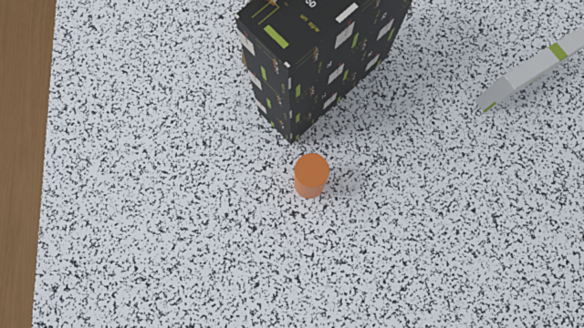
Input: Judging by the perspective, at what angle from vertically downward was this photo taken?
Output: 13°
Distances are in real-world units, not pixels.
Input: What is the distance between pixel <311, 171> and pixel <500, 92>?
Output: 7.3 in
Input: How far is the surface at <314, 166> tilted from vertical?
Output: 90°
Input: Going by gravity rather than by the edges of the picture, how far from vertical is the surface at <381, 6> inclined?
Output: 0°
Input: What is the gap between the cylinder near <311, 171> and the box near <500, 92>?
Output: 6.6 in
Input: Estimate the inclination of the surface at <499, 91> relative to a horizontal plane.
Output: 90°
